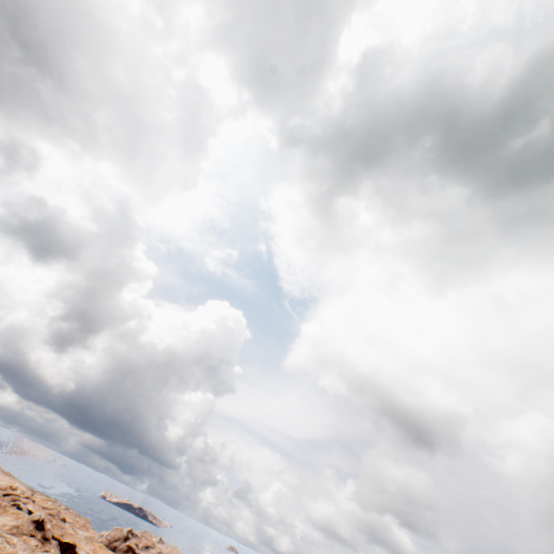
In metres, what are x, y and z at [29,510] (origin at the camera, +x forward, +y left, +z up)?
(53.19, 47.45, -44.79)

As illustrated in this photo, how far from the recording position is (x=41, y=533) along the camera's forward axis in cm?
4678

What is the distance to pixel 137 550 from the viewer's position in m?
72.8

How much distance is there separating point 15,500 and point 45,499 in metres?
16.2

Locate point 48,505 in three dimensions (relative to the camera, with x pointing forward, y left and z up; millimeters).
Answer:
(64688, 53266, -53266)

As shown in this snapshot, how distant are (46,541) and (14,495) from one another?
16227 mm

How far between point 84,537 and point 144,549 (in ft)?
69.0

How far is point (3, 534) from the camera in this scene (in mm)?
39219

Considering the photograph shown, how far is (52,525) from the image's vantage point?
196 ft

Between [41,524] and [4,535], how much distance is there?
10.7 meters

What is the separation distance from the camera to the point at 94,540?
73875 mm

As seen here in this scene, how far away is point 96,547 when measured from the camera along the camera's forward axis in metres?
60.9

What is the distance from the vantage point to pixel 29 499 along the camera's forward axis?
57531 millimetres

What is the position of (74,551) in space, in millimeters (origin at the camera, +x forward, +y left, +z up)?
(54312, 39631, -53888)

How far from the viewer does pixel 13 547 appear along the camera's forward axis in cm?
3697

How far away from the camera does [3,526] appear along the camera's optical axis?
1746 inches
